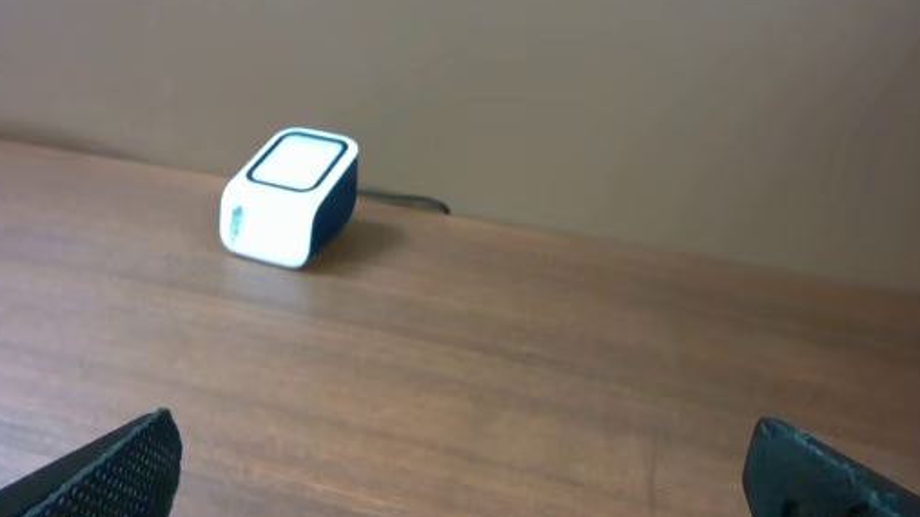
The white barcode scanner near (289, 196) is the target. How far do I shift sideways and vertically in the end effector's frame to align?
15cm to the left; 11cm down
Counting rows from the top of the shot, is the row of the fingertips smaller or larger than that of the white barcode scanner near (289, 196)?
larger
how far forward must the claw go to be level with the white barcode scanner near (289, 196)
39cm
